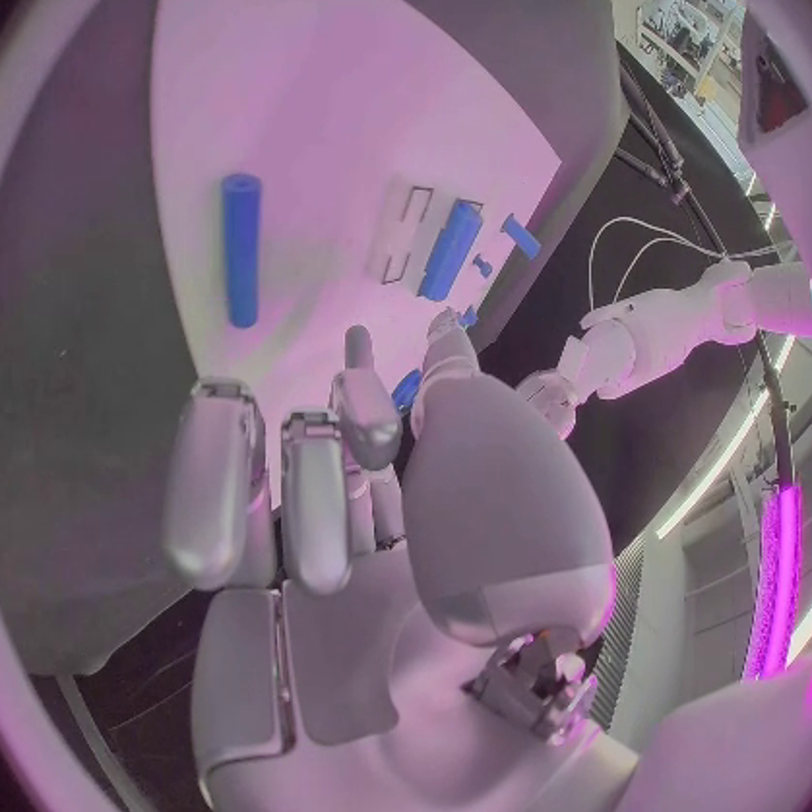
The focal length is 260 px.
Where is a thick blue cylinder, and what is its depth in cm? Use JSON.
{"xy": [241, 190], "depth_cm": 6.5}
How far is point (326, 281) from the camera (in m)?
0.141
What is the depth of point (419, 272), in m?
0.180
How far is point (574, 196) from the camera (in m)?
0.422
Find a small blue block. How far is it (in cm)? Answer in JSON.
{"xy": [512, 227], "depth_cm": 24.3}
